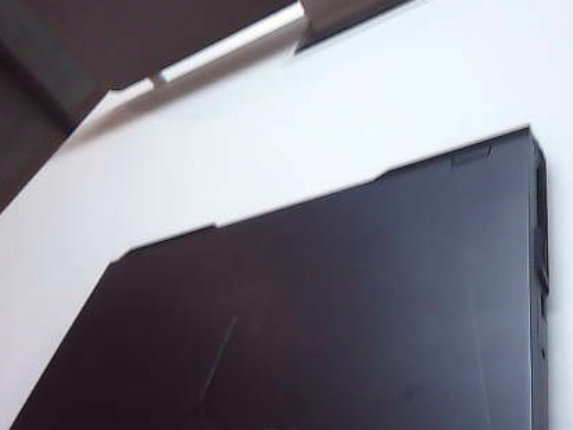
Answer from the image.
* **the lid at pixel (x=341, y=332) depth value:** 329 millimeters
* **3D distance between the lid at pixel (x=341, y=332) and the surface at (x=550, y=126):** 189 millimeters
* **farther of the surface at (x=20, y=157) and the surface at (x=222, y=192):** the surface at (x=20, y=157)
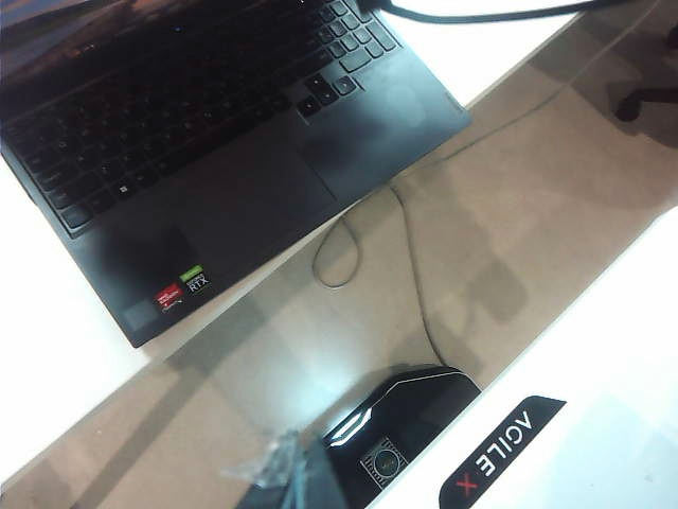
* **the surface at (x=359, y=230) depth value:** 1265 millimeters
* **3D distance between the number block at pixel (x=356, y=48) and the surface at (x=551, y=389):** 361 millimeters
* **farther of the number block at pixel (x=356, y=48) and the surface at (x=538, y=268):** the surface at (x=538, y=268)
